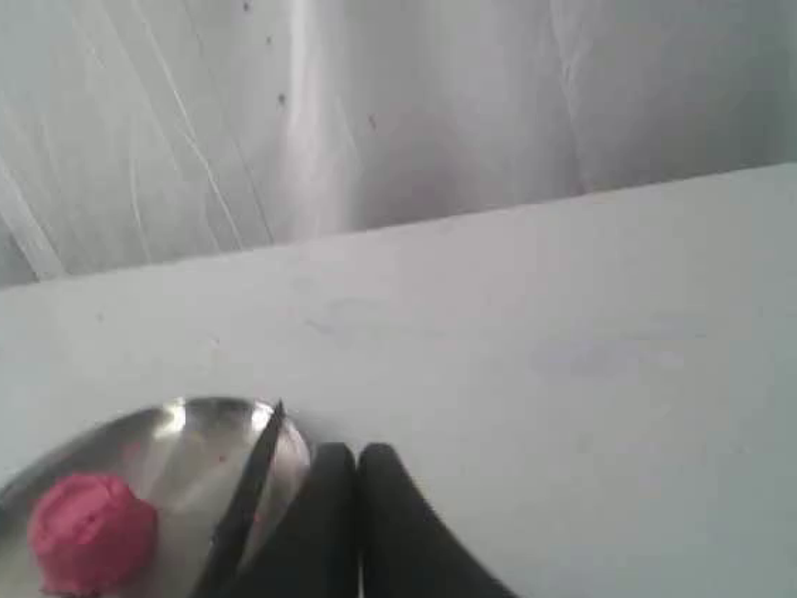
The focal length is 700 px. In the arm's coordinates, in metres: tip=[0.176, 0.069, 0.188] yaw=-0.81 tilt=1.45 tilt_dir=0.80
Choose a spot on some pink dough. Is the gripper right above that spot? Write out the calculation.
Pink dough: at (91, 533)
Going straight down, the gripper lands: below the image
Gap right in the image ≈ -0.205 m
Gap up in the image ≈ 0.224 m
Image right, in the arm's axes = (cos(yaw), sin(yaw)) = (cos(-0.81), sin(-0.81)) = (0.689, -0.724)
Image up, in the arm's axes = (-sin(yaw), cos(yaw)) = (0.724, 0.689)
Move = gap right · image right + gap up · image up = -0.205 · (0.689, -0.724) + 0.224 · (0.724, 0.689) = (0.021, 0.303) m
New position = tip + move = (0.176, 0.069) + (0.021, 0.303) = (0.197, 0.372) m
Distance to move = √(0.021² + 0.303²) = 0.304 m
Lined up (within 0.02 m)? 0.304 ≥ 0.02, so no
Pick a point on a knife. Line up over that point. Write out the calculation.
Knife: at (248, 493)
Going straight down, the gripper lands: below the image
Gap right in the image ≈ -0.120 m
Gap up in the image ≈ 0.262 m
Image right, in the arm's axes = (cos(yaw), sin(yaw)) = (cos(-0.81), sin(-0.81)) = (0.689, -0.724)
Image up, in the arm's axes = (-sin(yaw), cos(yaw)) = (0.724, 0.689)
Move = gap right · image right + gap up · image up = -0.120 · (0.689, -0.724) + 0.262 · (0.724, 0.689) = (0.107, 0.267) m
New position = tip + move = (0.176, 0.069) + (0.107, 0.267) = (0.283, 0.336) m
Distance to move = √(0.107² + 0.267²) = 0.288 m
Lined up before moving (within 0.02 m)? 0.288 ≥ 0.02, so no
